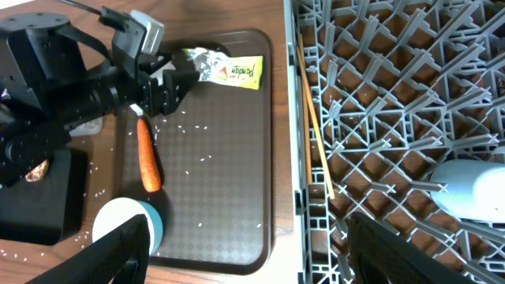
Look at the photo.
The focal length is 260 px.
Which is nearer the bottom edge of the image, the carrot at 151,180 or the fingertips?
the fingertips
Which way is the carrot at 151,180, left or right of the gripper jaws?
left
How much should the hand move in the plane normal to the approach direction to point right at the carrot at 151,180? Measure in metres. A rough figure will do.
0.17 m left, 0.17 m down
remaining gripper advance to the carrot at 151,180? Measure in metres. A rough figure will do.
0.30 m
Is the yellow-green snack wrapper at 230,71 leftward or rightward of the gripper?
left
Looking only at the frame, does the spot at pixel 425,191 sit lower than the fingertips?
no
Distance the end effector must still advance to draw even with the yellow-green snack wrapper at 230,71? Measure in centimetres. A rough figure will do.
39 cm
